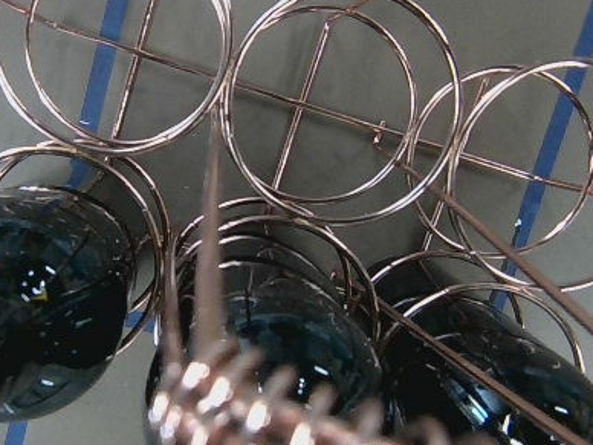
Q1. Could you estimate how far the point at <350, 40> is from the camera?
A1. 36.6 cm

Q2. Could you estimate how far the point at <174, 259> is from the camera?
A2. 32.7 cm

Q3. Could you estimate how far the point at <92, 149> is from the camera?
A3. 33.0 cm

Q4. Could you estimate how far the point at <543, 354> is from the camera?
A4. 24.9 cm

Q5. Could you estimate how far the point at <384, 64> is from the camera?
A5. 37.0 cm

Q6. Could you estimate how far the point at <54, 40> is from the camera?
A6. 35.0 cm

